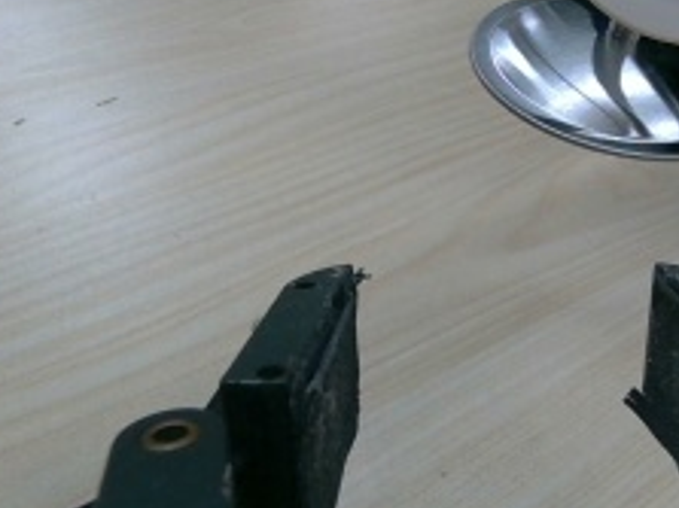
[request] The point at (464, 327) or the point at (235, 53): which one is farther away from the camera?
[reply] the point at (235, 53)
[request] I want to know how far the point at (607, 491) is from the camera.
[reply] approximately 17.2 cm
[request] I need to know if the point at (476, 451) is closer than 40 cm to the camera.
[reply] yep
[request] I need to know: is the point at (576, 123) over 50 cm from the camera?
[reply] nope
